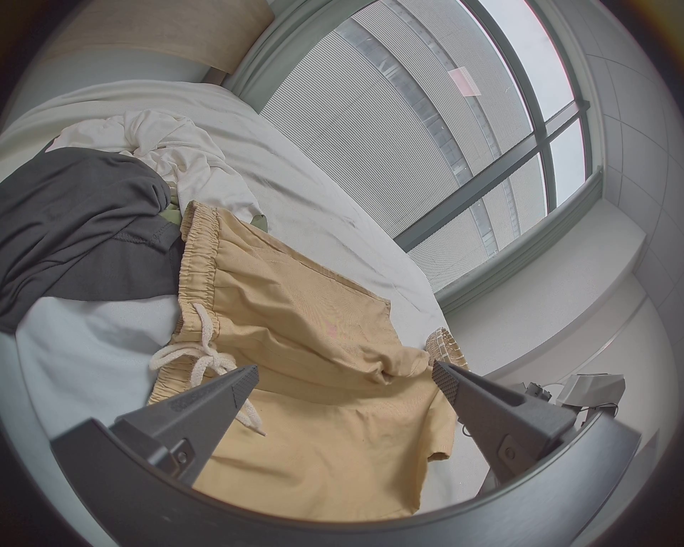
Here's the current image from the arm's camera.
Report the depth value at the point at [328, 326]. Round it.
29cm
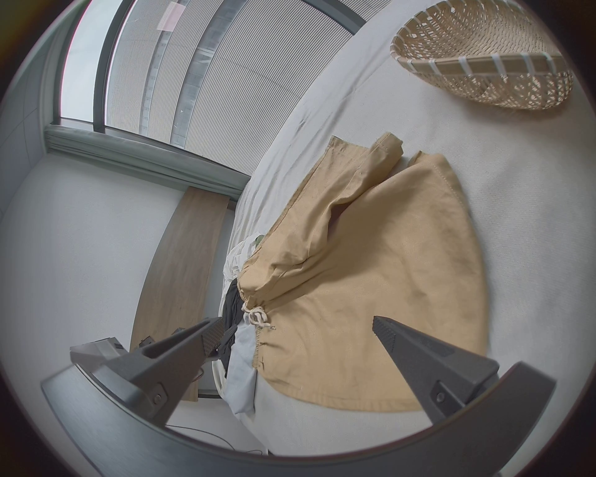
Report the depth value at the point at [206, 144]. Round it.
107cm
